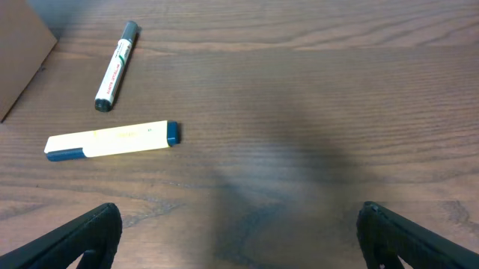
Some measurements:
[request] Give the along-axis distance from the fingertip plane to the marker located at (107, 90). In centimetres, please. Answer in JSON.
[reply] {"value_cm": 17.0}
[request] Vertical offset of the marker located at (107, 90) w.r.t. gripper axis, gripper frame. In centimetres, please. Answer in JSON. Count up as positive.
[reply] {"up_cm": 0.8}
[request] The marker located at (107, 90) is on the left or the right of the end effector? Answer in JSON.
[reply] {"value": "left"}
